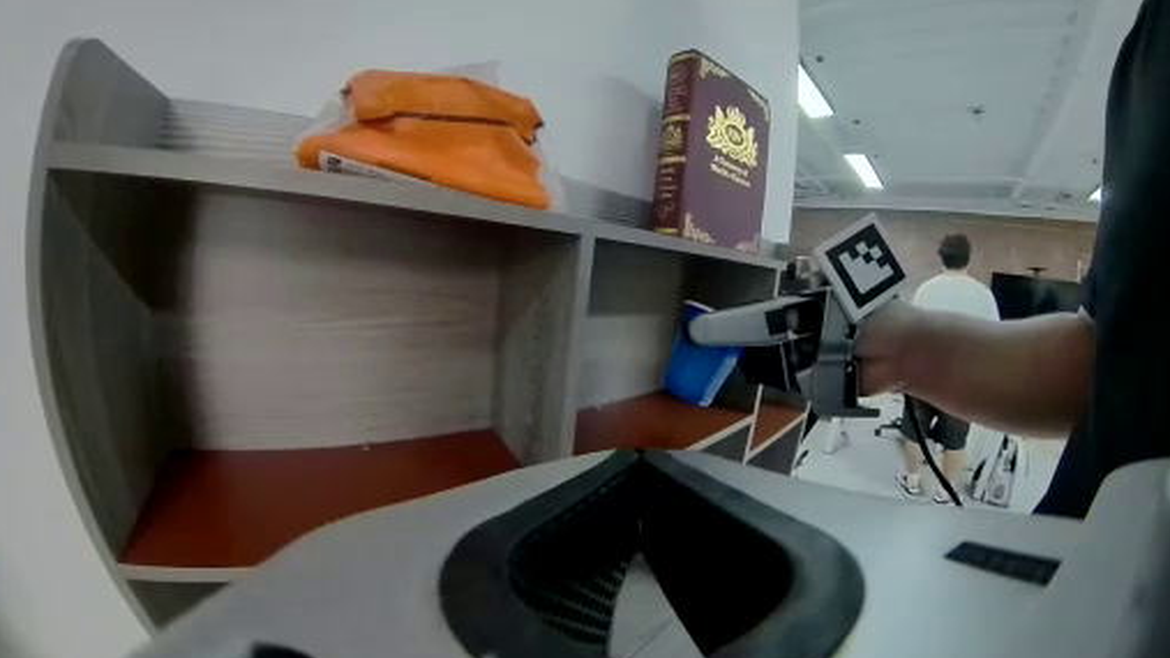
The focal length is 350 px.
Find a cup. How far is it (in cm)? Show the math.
Position in the image: (700, 370)
Edge pixels: (672, 347), (734, 365)
Size in the image = √((734 − 672)² + (365 − 347)²) = 65 px
Physical size ≈ 5.5 cm
Distance = focal length × physical size / size in the image = 350 × 5.5 / 65 = 29.6 cm
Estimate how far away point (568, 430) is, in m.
0.240
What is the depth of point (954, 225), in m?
3.802
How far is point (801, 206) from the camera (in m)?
5.092
